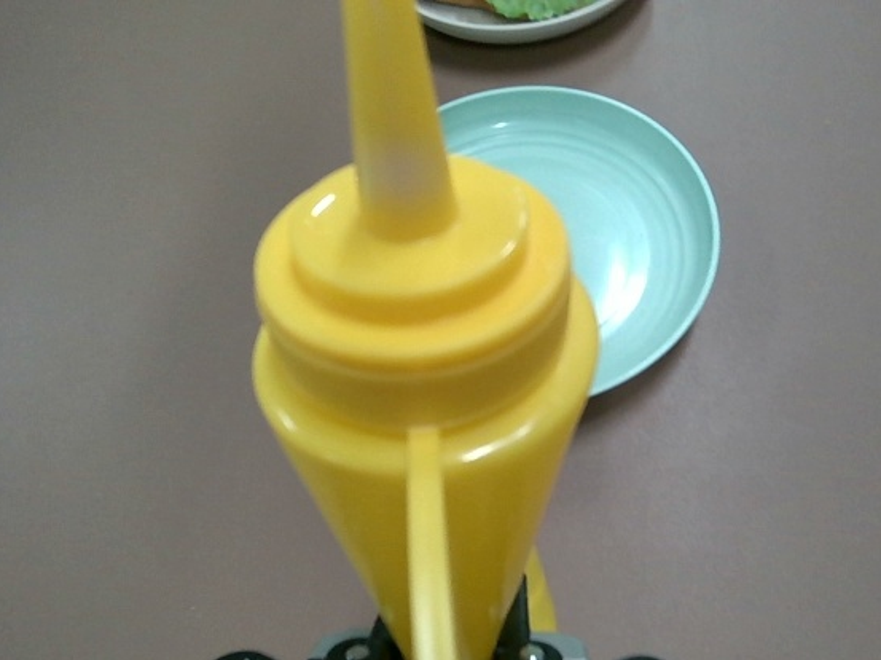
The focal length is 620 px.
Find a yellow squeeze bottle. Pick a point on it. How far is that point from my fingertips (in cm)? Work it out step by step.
Where the fingertips would meet: pixel (463, 610), depth ≈ 16.4 cm
Yellow squeeze bottle: pixel (424, 362), depth ≈ 6.9 cm
Ahead = object depth - fingertip depth = 6.9 - 16.4 = -9.5 cm
Right of the fingertips ≈ 0.2 cm
Down from the fingertips ≈ -6.2 cm
Distance = √(ahead² + right² + down²) = √((-9.5)² + 0.2² + (-6.2)²) = 11.3 cm
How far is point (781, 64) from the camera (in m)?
0.38
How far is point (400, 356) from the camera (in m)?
0.07
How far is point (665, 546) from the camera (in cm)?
27.5
